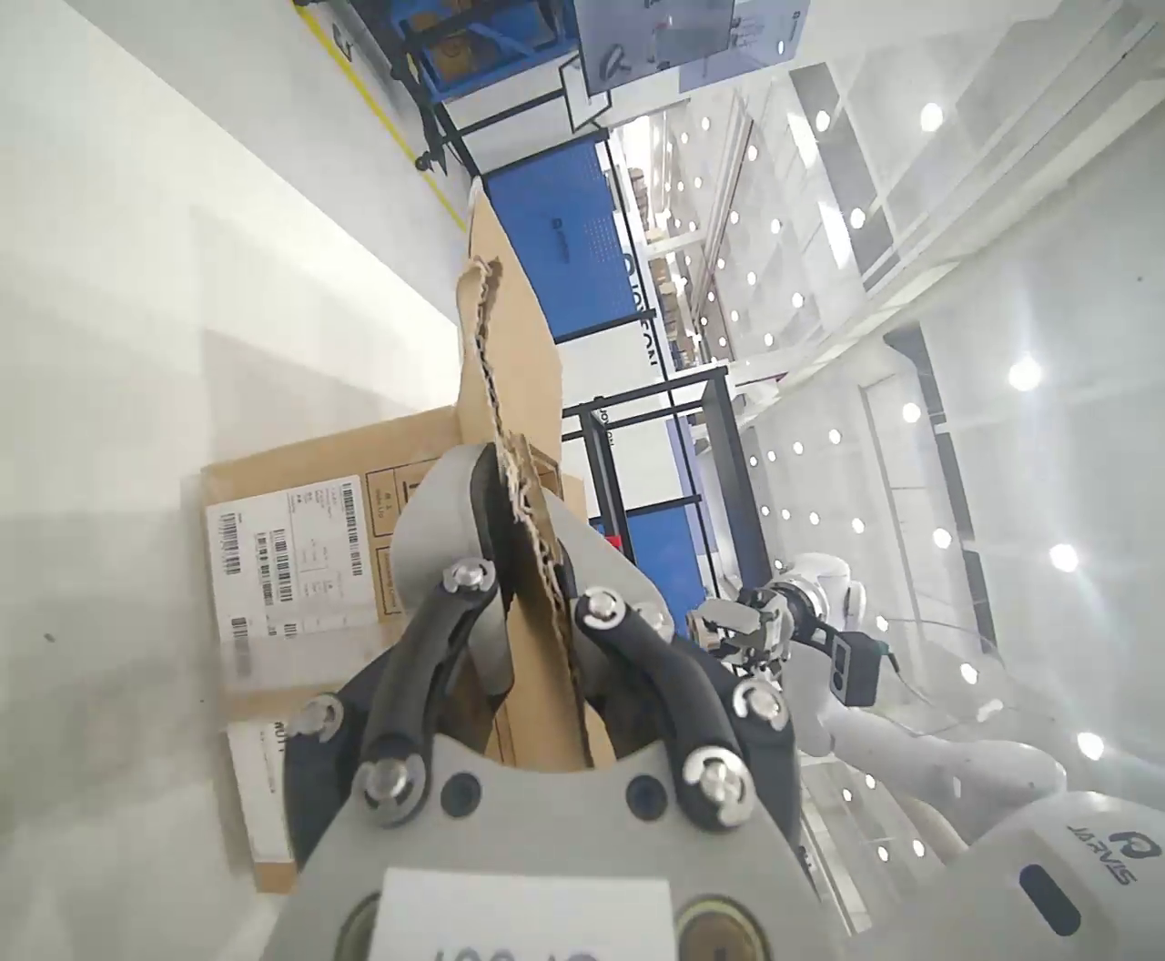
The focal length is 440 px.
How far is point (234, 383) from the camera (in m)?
0.282
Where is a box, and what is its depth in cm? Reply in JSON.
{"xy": [301, 521], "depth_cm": 20.0}
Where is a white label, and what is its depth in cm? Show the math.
Position in the image: (288, 555)
Endpoints: (276, 492), (305, 632)
Apparent size = √((305 - 276)² + (632 - 492)²) = 143 px
Physical size ≈ 6.9 cm
Distance = focal length · physical size / apparent size = 440 · 6.9 / 143 = 21.2 cm
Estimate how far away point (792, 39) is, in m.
2.764
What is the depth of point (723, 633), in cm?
47.5
